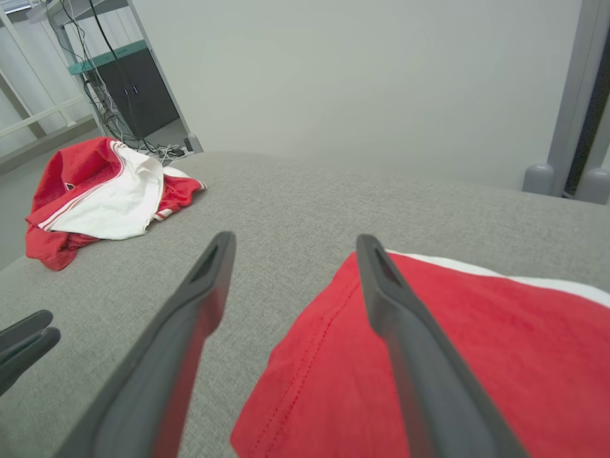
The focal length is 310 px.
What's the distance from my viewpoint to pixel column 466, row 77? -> Close to 0.485 m.
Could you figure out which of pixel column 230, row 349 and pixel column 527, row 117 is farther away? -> Pixel column 527, row 117.
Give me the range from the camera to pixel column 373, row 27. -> I'd estimate 0.521 m.
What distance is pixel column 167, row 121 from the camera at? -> Approximately 2.357 m.
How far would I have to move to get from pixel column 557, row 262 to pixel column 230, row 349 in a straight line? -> About 0.231 m apart.
